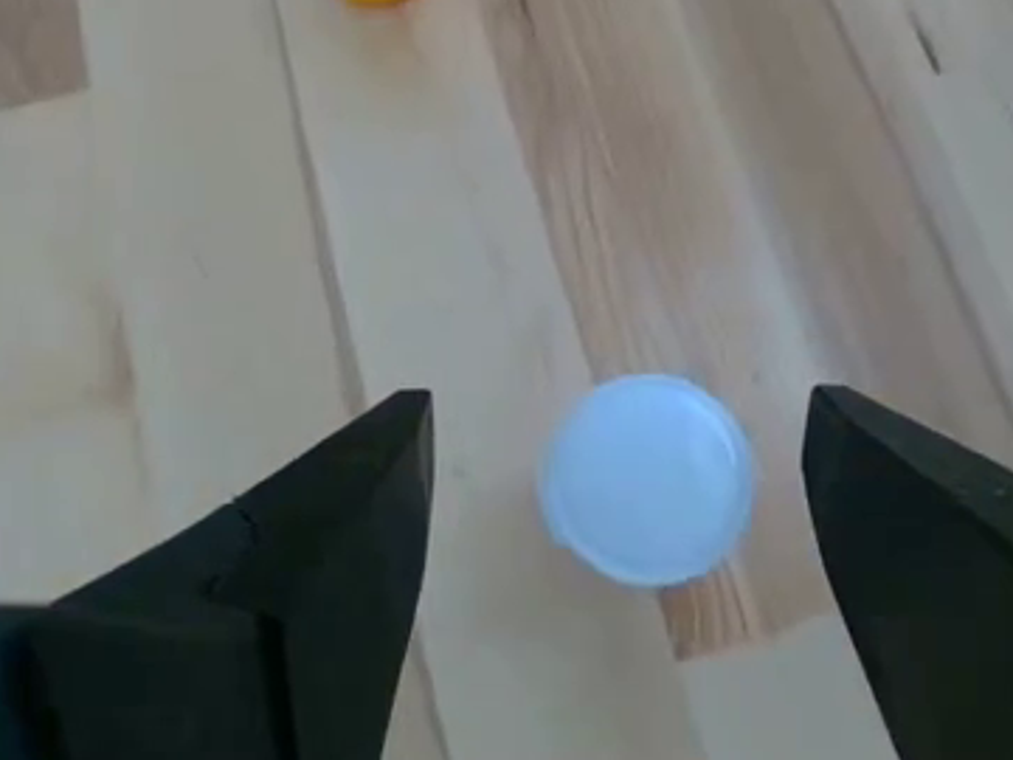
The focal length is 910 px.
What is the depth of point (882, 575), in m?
0.086
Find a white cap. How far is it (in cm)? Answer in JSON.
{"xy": [648, 479], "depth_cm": 11.4}
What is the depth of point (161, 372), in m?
0.181
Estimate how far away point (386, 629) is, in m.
0.085
